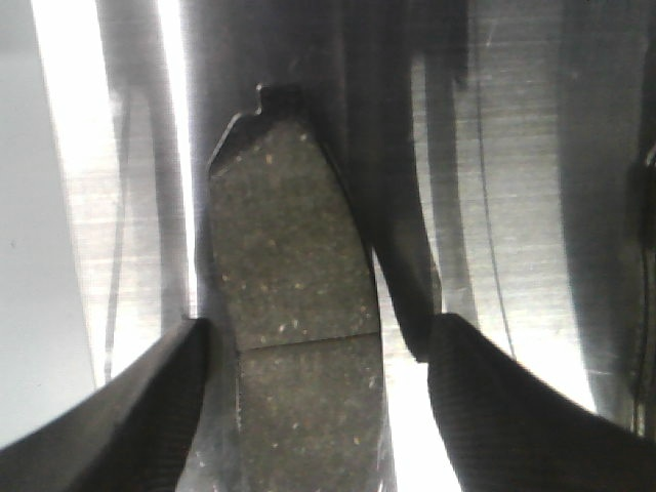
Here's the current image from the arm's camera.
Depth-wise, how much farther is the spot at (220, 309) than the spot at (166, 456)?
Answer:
3.8 cm.
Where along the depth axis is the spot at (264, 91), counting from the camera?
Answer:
12.0 cm.
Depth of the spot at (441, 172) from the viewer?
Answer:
12.7 cm.
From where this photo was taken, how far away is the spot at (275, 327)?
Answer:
11.9 cm.
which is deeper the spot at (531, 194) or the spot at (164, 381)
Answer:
The spot at (531, 194).
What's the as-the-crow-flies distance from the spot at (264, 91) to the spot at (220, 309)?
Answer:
5.6 cm.
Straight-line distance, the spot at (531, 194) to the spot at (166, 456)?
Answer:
10.2 cm.
